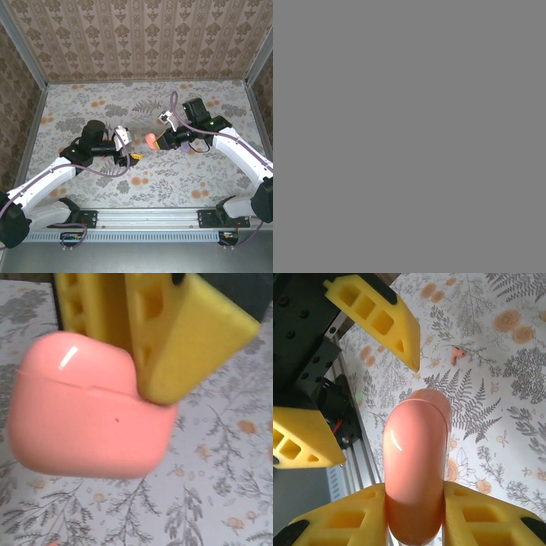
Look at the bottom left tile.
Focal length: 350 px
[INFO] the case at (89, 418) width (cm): 5.4
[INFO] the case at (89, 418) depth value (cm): 10.2
